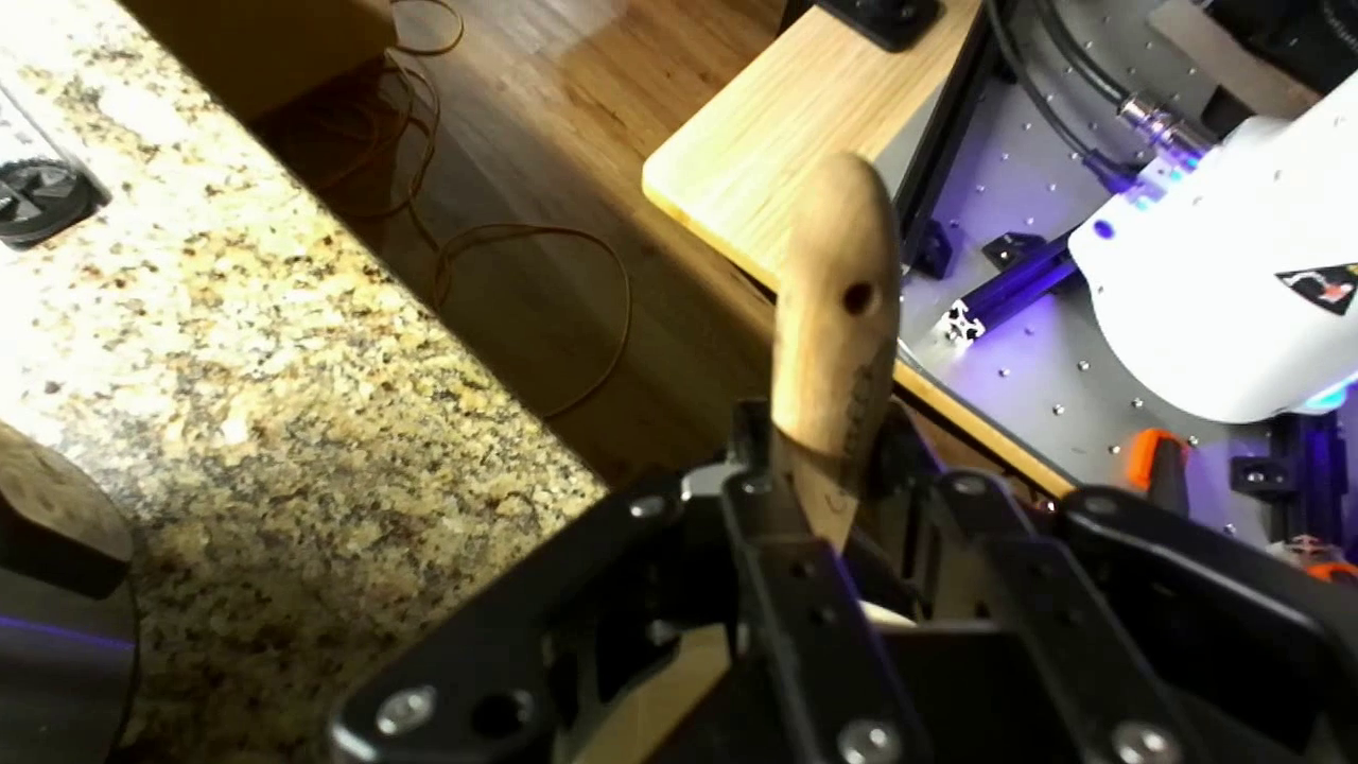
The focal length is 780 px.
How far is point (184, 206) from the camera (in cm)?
50.6
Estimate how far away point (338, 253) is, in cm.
50.8
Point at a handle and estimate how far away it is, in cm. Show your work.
Location: (836, 325)
Edges: (775, 342), (894, 358)
Span in pixels = √((894 − 775)² + (358 − 342)²) = 120 px
Physical span ≈ 2.2 cm
Distance = focal length × physical span ÷ span in pixels = 780 × 2.2 ÷ 120 = 14.3 cm
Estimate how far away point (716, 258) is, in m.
1.578
